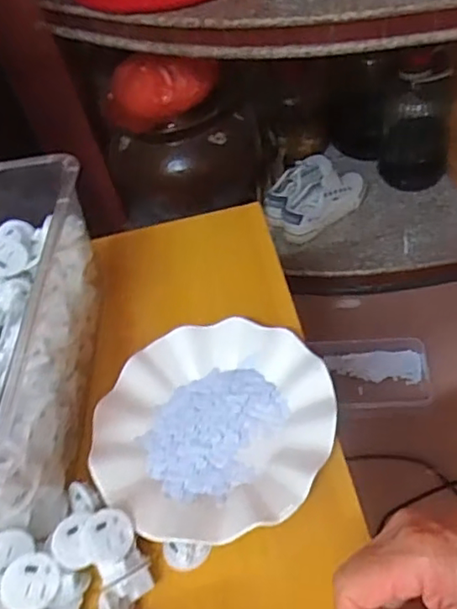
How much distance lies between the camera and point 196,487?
44.4 cm

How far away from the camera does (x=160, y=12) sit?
0.898 m

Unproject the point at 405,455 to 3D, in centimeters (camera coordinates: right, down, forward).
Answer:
(30.1, 25.4, 97.4)

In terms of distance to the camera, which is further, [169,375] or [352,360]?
[352,360]

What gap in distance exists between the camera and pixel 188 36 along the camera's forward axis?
0.887 m

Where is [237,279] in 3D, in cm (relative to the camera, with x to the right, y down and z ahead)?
(1.2, -2.9, 64.8)

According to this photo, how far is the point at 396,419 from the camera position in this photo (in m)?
1.010

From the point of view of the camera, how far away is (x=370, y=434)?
1.001 m

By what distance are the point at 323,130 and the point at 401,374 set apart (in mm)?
661

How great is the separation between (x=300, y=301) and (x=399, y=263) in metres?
0.227

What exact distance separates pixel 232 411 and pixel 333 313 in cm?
80.0

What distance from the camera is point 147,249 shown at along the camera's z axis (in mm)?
672

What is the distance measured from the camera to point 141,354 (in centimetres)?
52.1

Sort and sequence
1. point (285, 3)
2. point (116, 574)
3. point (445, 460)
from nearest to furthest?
point (116, 574) → point (285, 3) → point (445, 460)

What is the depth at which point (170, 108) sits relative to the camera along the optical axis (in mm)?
1118

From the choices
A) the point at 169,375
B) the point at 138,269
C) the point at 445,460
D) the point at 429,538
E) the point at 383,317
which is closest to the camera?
the point at 429,538

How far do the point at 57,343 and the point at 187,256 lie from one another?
0.743ft

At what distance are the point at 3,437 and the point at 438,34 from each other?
2.571ft

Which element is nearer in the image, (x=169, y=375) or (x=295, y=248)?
(x=169, y=375)

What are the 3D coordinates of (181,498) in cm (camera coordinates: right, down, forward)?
(-3.1, 13.7, 43.9)

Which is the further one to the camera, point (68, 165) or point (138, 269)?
point (138, 269)

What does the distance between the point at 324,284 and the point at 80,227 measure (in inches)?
29.49

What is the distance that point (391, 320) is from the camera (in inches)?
47.55
